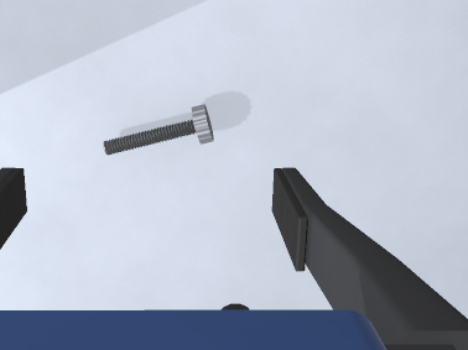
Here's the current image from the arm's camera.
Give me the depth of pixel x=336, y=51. roughly 26.0 centimeters
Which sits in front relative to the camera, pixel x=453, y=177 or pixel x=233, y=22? pixel x=233, y=22
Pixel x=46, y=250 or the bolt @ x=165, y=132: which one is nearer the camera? the bolt @ x=165, y=132
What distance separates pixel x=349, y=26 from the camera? roughly 25.5 centimeters
